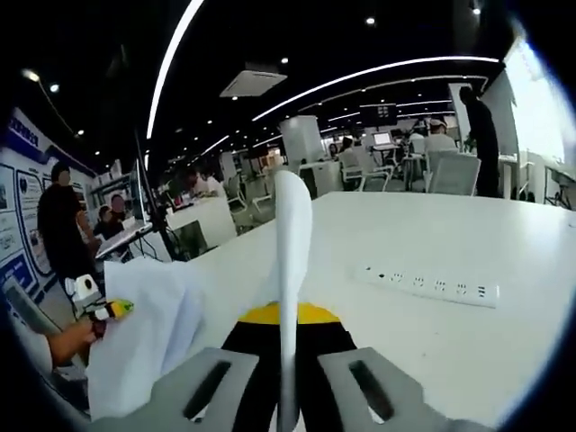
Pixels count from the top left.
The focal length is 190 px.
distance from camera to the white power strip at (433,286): 23.0 centimeters.
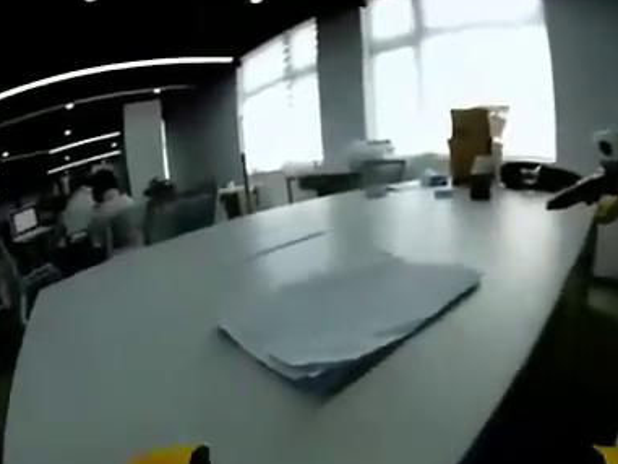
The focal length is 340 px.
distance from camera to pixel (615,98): 147.5 centimeters.
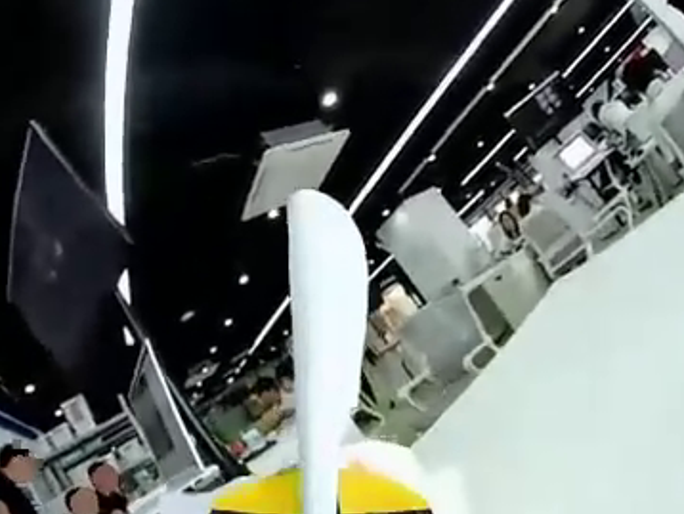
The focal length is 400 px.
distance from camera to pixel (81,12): 148.4 centimeters.
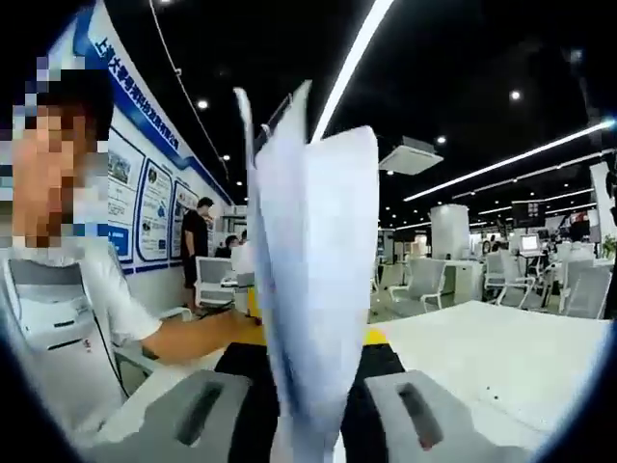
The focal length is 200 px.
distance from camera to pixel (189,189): 286.2 centimeters.
